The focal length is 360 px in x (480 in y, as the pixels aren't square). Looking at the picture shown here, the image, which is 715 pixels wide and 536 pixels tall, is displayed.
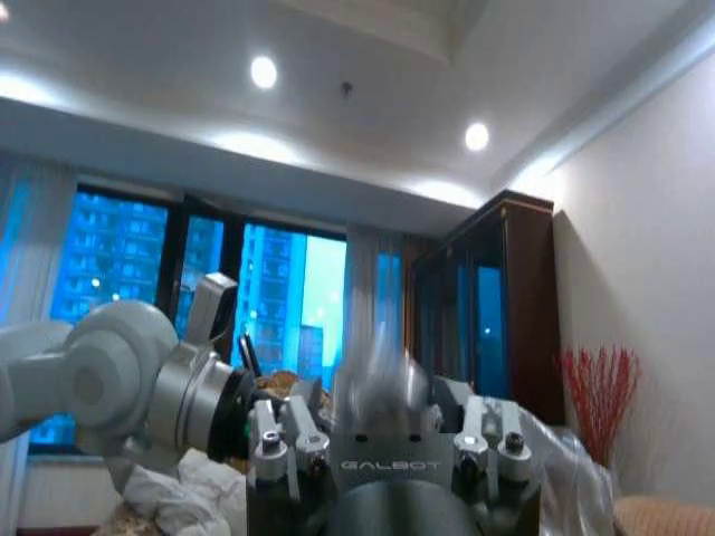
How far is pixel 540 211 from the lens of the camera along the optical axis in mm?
2555
